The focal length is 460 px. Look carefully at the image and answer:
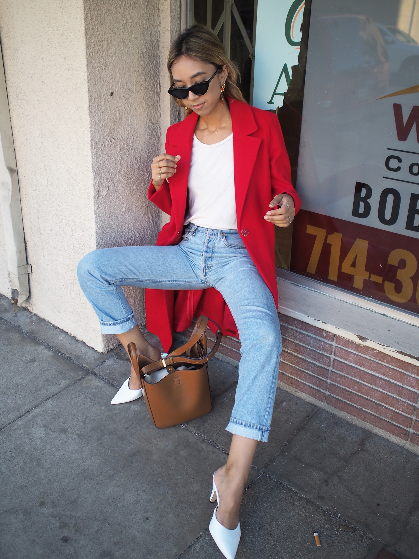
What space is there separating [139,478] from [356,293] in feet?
4.70

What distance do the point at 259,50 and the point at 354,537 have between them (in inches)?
94.9

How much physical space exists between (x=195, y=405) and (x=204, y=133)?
138 cm

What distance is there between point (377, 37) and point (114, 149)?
4.80 ft

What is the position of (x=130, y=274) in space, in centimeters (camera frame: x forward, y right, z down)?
(229, -40, -2)

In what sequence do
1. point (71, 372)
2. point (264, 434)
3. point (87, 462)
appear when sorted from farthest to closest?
point (71, 372) → point (87, 462) → point (264, 434)

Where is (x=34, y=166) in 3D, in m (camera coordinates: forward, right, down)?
(2.89, -1.11, -0.71)

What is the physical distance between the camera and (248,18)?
251 cm

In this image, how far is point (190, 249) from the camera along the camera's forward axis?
2.37 metres

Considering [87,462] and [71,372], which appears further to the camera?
[71,372]

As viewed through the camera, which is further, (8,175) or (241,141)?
(8,175)

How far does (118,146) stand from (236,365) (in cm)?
150

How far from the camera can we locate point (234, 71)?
2.23m

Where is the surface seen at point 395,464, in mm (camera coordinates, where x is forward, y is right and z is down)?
(2133, 868, 860)

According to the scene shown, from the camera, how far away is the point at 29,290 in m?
3.34

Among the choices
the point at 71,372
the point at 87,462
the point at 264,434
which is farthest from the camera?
the point at 71,372

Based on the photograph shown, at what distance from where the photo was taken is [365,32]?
2.13 metres

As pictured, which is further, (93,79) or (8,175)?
(8,175)

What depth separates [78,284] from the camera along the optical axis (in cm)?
294

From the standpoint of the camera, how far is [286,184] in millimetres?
2236

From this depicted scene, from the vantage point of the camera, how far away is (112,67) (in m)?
2.48

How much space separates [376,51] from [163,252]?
4.52 feet

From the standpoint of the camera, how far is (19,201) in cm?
309
